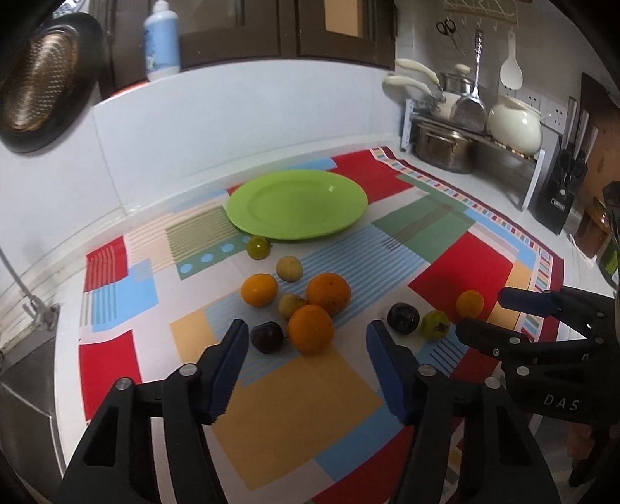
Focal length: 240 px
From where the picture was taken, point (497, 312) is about 211 mm away.
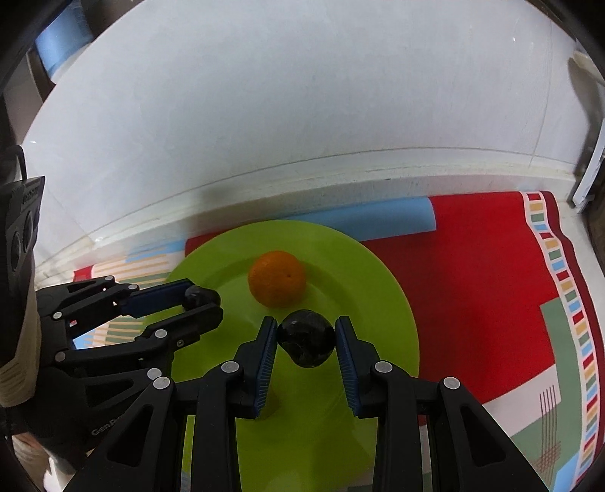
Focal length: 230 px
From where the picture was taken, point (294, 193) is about 191 mm away.
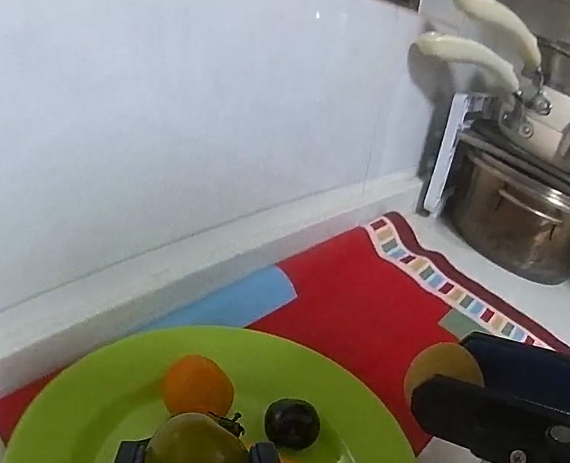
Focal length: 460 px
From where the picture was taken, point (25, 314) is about 227 mm away.
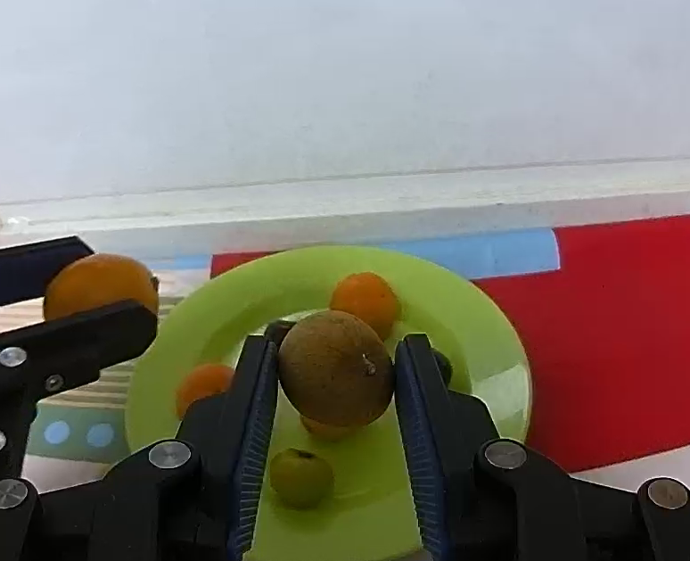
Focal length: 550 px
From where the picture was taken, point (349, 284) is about 317 mm away.
